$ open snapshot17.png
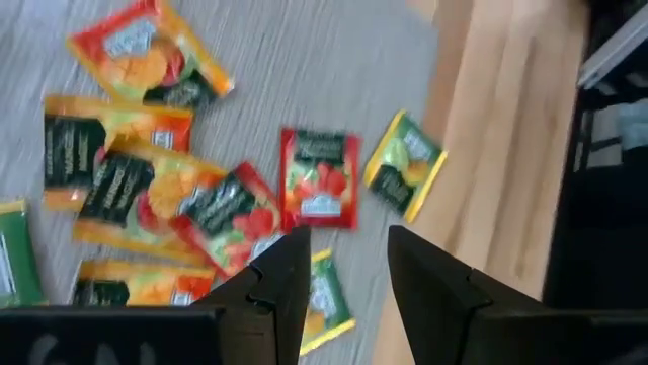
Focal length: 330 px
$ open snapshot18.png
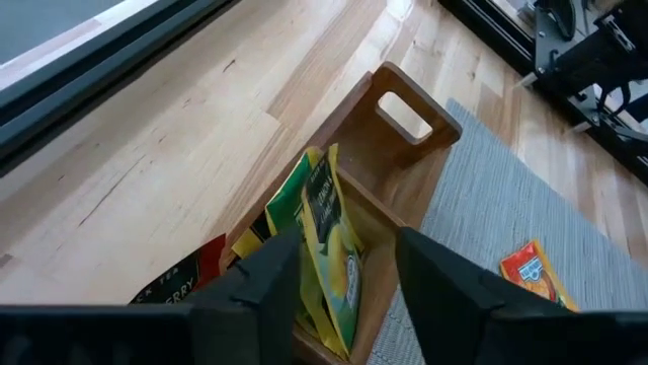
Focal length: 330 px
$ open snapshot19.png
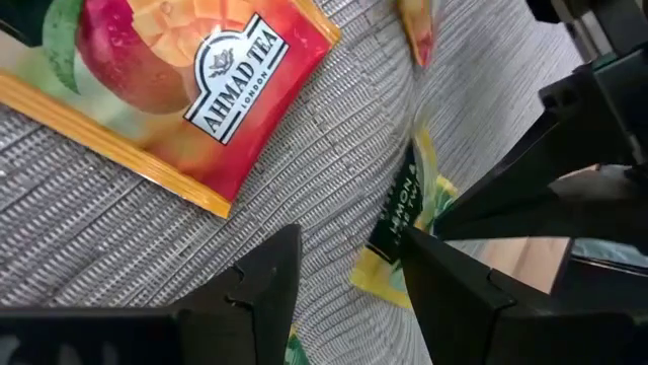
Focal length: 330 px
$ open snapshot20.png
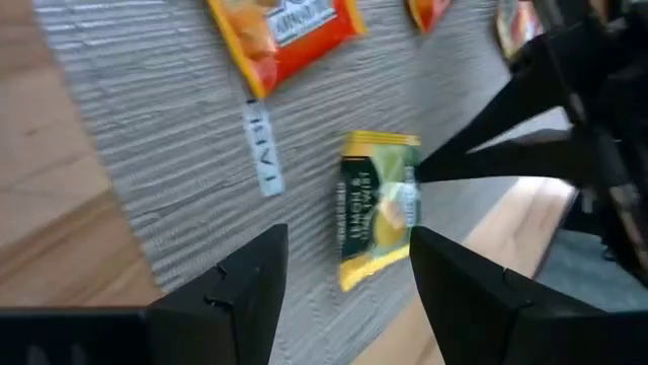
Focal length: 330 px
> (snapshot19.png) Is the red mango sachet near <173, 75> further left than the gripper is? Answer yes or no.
Yes.
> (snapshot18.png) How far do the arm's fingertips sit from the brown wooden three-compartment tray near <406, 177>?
Measured from the fingertips, the brown wooden three-compartment tray near <406, 177> is 128mm away.
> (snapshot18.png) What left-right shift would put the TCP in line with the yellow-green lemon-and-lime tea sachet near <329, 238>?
To line the gripper up with the yellow-green lemon-and-lime tea sachet near <329, 238>, it needs to move 9mm to the left.
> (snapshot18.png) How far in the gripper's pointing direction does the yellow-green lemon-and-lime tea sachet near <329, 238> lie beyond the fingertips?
The yellow-green lemon-and-lime tea sachet near <329, 238> lies ahead of the gripper tips, along the gripper axis, by 28mm.
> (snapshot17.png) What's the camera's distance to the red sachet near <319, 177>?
Seen from the camera, the red sachet near <319, 177> lies at a depth of 254mm.
